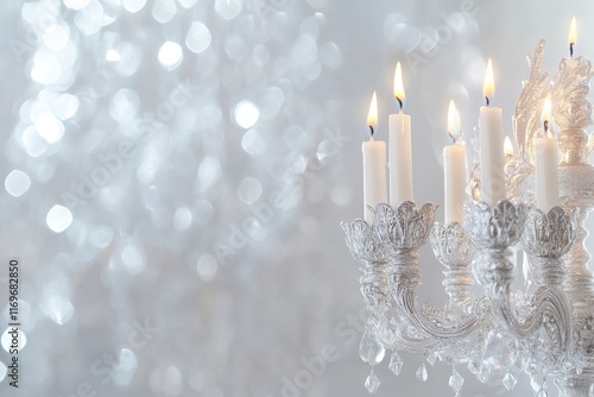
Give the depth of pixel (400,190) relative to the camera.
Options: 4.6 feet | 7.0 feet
4.6 feet
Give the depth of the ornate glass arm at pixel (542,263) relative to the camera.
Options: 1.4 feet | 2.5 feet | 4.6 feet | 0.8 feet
4.6 feet
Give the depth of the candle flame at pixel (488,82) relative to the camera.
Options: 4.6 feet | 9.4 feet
4.6 feet
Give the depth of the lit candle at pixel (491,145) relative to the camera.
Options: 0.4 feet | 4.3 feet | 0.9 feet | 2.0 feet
4.3 feet
